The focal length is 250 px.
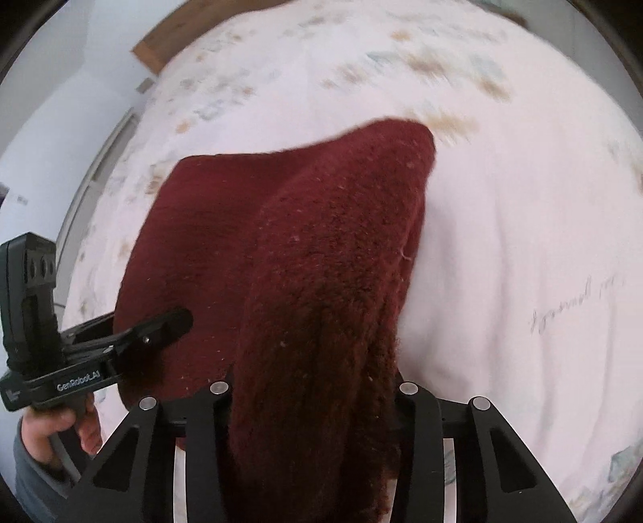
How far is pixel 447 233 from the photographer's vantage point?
0.179 m

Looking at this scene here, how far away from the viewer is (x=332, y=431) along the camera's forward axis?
67mm

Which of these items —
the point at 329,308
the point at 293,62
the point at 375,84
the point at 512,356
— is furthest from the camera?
the point at 293,62

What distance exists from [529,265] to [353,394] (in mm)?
177

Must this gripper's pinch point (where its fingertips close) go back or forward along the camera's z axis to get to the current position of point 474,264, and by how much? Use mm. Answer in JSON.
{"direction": "forward", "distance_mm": 35}

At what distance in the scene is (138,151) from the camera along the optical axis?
0.657 m

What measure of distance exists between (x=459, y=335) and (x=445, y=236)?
78mm

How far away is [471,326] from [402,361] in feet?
0.187

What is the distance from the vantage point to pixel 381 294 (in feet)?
0.283

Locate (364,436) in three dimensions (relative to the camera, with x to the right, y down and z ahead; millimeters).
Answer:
(16, 54, 69)

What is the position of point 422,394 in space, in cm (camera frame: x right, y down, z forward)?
(3.7, 4.1, 7.4)

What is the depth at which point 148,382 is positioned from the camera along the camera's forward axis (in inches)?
4.77

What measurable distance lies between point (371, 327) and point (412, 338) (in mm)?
104

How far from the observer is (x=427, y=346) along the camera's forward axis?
0.162 m

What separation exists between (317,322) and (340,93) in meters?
0.348

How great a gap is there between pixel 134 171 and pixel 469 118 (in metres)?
0.844

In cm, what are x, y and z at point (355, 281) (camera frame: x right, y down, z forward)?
(1.3, 0.3, 8.7)

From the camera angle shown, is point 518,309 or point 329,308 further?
point 518,309

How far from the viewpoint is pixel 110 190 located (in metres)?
0.659

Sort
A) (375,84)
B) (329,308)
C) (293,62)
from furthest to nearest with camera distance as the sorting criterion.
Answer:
(293,62), (375,84), (329,308)

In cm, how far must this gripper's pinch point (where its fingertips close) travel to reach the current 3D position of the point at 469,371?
11.4

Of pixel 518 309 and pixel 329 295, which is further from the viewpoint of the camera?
pixel 518 309

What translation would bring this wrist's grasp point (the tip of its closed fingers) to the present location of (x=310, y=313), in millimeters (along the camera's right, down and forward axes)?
(-4, -23, -45)

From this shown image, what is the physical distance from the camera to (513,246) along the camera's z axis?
0.153m

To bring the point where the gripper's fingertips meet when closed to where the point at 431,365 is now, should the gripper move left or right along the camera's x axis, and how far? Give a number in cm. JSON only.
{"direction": "right", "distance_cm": 8.1}

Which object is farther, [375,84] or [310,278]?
[375,84]

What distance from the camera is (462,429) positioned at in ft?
0.200
